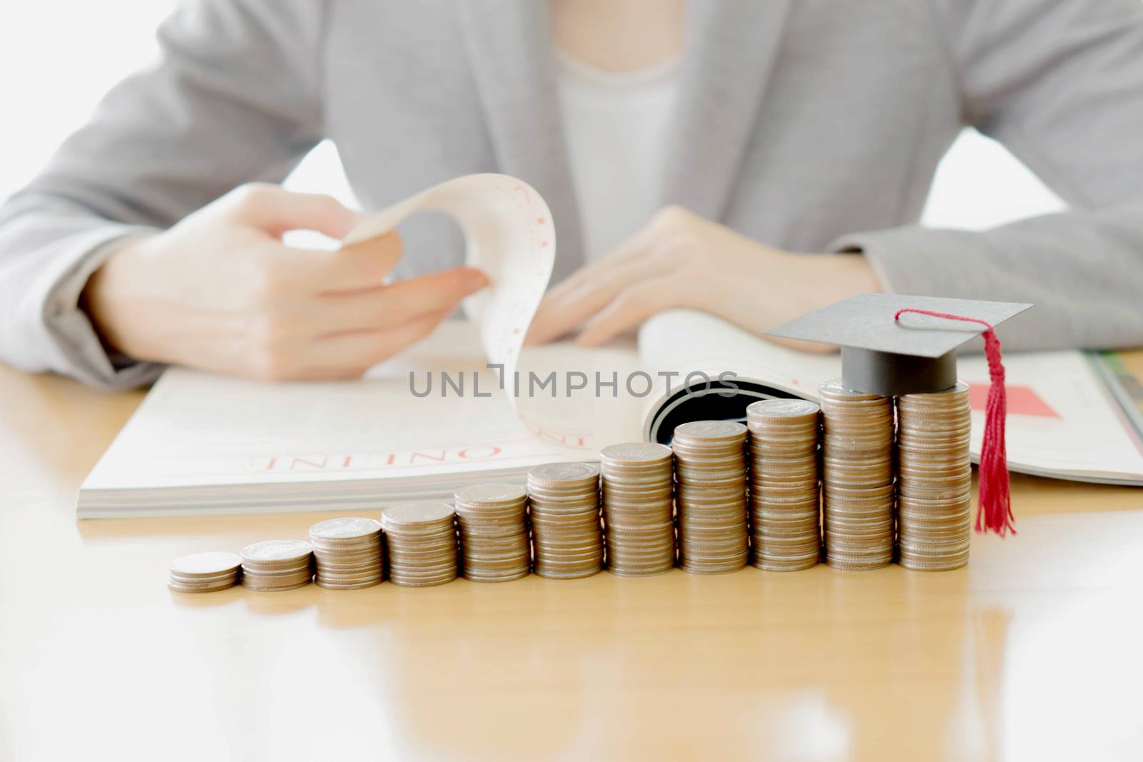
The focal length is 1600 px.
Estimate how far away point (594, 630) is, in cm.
49.6
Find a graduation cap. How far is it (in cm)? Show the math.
Location: (920, 362)
Opposite edges: (851, 296), (1014, 529)
Span in pixels = √((1014 − 851)² + (529 − 296)²) = 284 px
Actual span ≈ 9.2 cm
Depth = focal length × actual span ÷ span in pixels = 1600 × 9.2 ÷ 284 = 51.8 cm
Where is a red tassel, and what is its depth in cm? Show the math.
Location: (994, 439)
Opposite edges: (973, 318), (1003, 535)
Span in pixels = √((1003 − 973)² + (535 − 318)²) = 219 px
Actual span ≈ 7.3 cm
Depth = focal length × actual span ÷ span in pixels = 1600 × 7.3 ÷ 219 = 53.3 cm
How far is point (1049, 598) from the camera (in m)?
0.503
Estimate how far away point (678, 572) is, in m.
0.534
